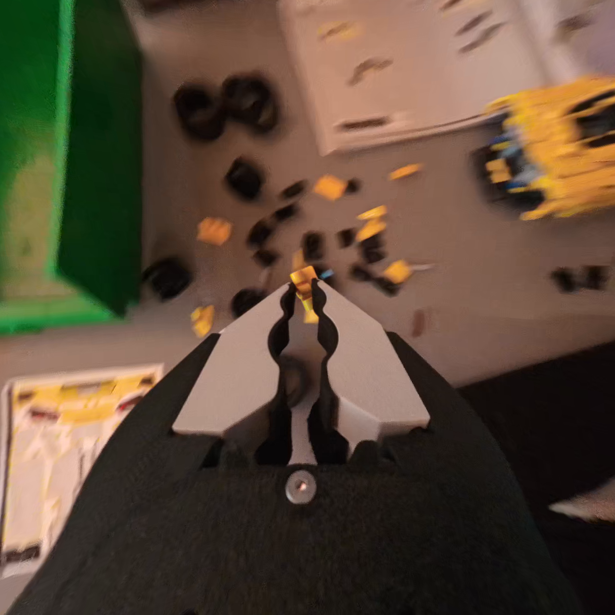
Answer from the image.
The direct distance between the point at <433, 283> and the green bin at <83, 159> works out to 27.8 cm.
From the viewpoint of this photo, the point at <412, 142> is 27.0 cm away.
Of the sticker sheet at <60, 449> and the green bin at <83, 159>, the one nearer the lens is the green bin.
Comparing the point at <79, 377> with the point at <334, 476>, the object at greater depth is the point at <79, 377>.
The point at <54, 435> is at a depth of 20.4 cm.
The z-distance from the camera to the point at <85, 387> is 21.1 cm.
Relative to the camera, the point at <433, 283> sits at a depth of 25.0 cm.
